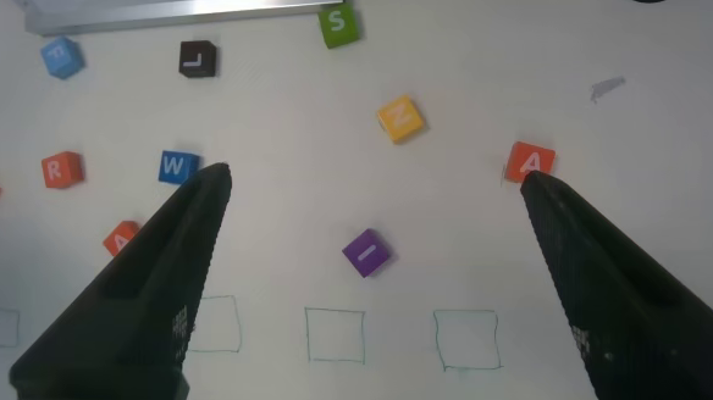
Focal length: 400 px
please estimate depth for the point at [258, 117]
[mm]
365 mm, roughly.
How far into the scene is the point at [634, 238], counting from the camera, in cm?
About 31.4 cm.
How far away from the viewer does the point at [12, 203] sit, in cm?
The point at [12, 203] sits about 40.1 cm away.
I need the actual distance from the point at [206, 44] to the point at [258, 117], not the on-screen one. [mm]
Roughly 82 mm.
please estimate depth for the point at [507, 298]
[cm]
Estimated at 32.5 cm.
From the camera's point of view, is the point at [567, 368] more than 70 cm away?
No.
